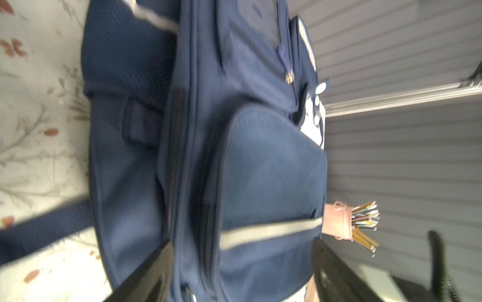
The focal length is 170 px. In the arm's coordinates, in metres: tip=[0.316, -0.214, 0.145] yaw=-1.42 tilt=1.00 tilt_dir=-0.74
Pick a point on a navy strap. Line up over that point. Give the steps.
Navy strap: pixel (42, 230)
Spot straight below the gripper: (189, 230)
Offset right in the picture: about -0.068 m
Offset up in the picture: about 0.000 m
Picture right, in the arm's axes = (cos(yaw), sin(yaw)) = (cos(-1.42), sin(-1.42)) = (0.150, -0.989)
Picture up, in the arm's axes = (-sin(yaw), cos(yaw)) = (0.989, 0.150)
Move = offset right * picture right + offset up * picture up = -0.068 * (0.150, -0.989) + 0.000 * (0.989, 0.150) = (-0.010, 0.067) m
New position = tip + move = (0.316, -0.214) + (-0.010, 0.067) = (0.306, -0.147) m
Length of the move = sqrt((-0.010)^2 + 0.067^2) = 0.068 m
Lined up to begin with (within 0.02 m)? 0.068 >= 0.02, so no
